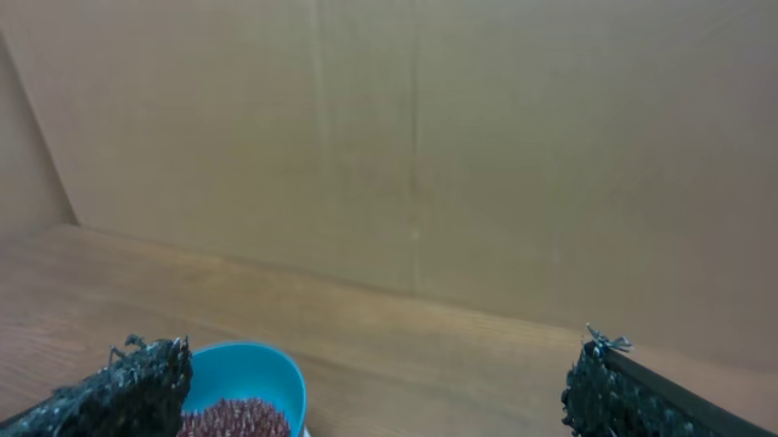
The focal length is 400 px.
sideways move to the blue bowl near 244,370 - left by 15 cm
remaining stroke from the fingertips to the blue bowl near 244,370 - 23 cm
